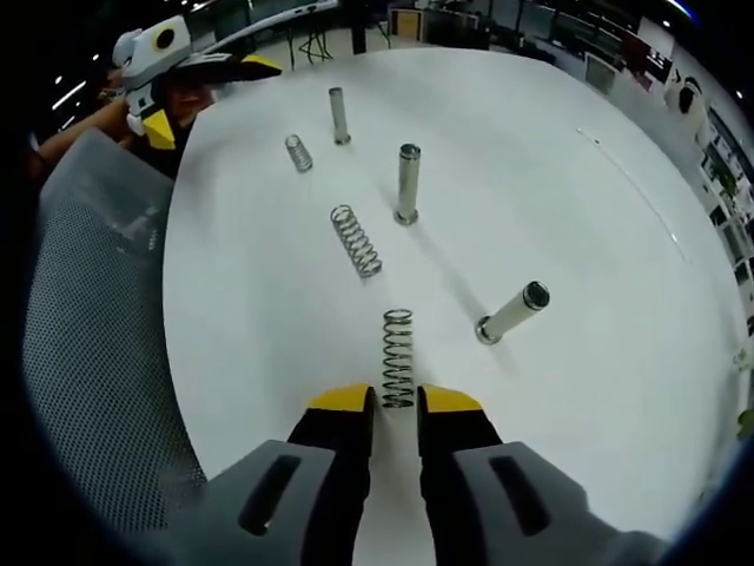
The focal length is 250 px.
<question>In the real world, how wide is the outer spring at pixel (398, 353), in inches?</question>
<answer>Approximately 0.6 inches.</answer>
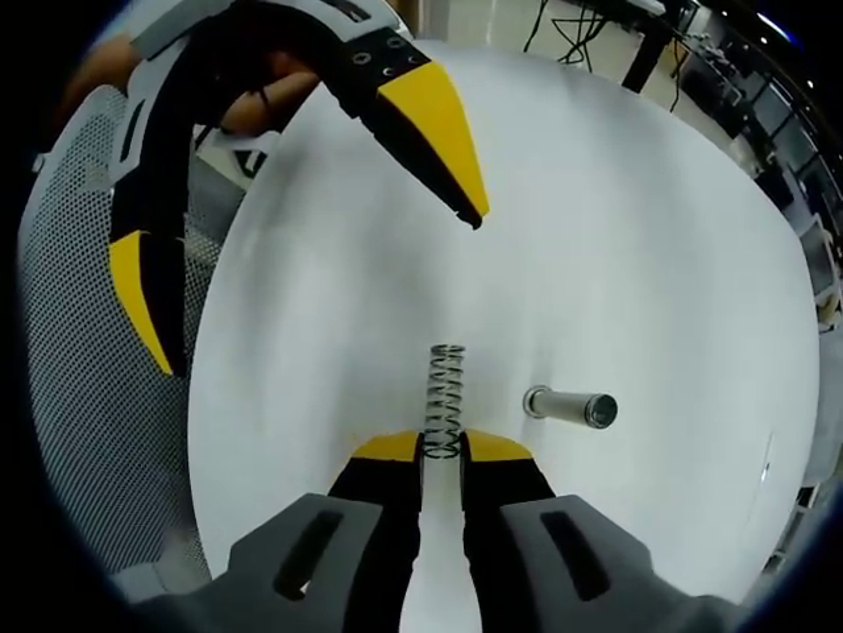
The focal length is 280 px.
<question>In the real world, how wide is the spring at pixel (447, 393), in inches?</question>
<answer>Approximately 0.6 inches.</answer>
